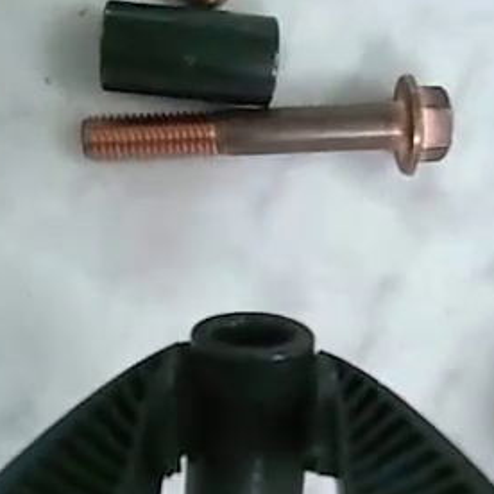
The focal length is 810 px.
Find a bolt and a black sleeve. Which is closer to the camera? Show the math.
Bolt: at (281, 129), depth ≈ 15.5 cm
Black sleeve: at (249, 442), depth ≈ 11.9 cm
Compare the depths: 11.9 < 15.5
Answer: black sleeve
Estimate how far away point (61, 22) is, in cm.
15.9
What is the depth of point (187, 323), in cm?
16.8
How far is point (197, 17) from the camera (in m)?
0.15
